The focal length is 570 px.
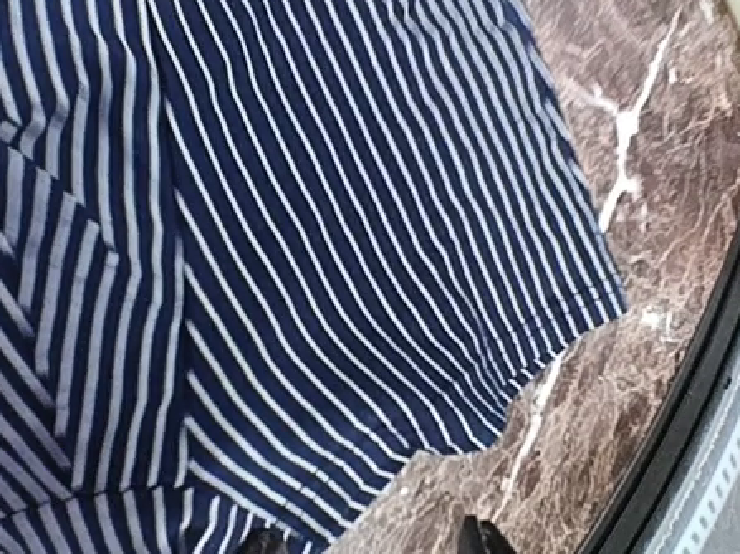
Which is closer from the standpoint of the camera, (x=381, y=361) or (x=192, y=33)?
(x=192, y=33)

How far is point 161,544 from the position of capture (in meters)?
0.125

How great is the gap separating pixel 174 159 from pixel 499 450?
0.476ft

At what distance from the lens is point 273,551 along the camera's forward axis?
0.278ft

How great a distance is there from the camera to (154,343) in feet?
0.425

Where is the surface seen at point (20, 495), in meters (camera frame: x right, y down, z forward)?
(-0.084, 0.054, 0.113)

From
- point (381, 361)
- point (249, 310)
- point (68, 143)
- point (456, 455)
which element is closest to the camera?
point (68, 143)

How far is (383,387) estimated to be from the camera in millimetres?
164

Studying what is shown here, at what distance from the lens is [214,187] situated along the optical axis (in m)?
0.137

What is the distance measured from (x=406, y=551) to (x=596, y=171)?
0.528 ft

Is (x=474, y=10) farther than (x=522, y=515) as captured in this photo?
No

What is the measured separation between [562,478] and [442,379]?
84mm

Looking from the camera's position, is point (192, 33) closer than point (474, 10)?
Yes

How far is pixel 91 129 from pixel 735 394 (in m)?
0.345

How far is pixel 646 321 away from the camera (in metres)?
0.237

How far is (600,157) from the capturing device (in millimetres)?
216

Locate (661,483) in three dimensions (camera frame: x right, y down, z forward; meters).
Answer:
(0.150, 0.108, 0.254)

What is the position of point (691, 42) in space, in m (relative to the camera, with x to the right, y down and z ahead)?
(0.177, -0.126, 0.259)

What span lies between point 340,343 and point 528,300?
7.4cm

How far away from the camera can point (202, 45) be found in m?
0.133

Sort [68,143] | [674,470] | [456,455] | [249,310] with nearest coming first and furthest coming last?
[68,143]
[249,310]
[456,455]
[674,470]

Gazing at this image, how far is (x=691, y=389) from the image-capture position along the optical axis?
262 millimetres

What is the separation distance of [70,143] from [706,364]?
0.305m
